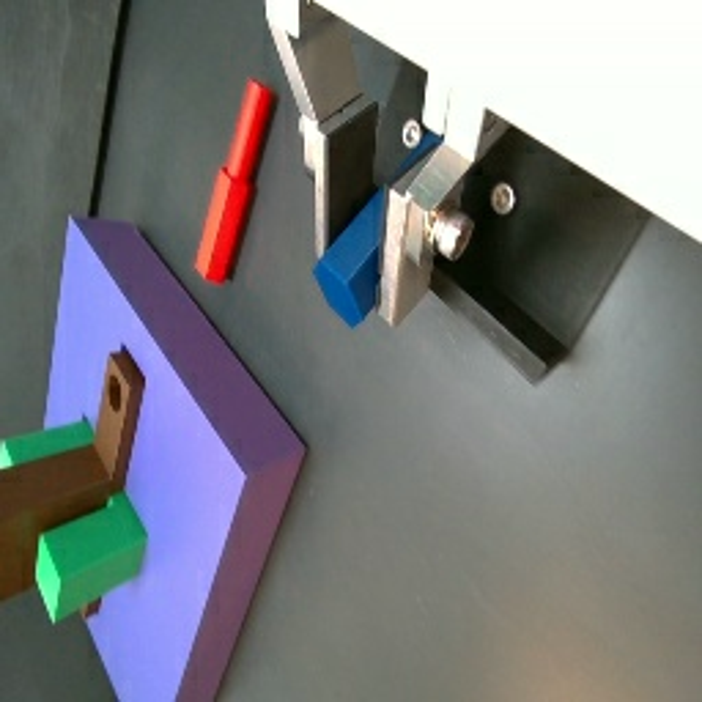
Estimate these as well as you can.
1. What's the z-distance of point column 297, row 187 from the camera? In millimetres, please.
262 millimetres
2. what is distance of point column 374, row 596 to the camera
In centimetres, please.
25.0 centimetres
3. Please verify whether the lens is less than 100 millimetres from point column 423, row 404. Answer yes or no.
no
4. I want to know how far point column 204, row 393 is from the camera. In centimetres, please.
25.8 centimetres
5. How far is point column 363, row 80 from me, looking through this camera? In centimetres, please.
23.0 centimetres
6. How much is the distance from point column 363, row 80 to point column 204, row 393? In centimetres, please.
16.1 centimetres
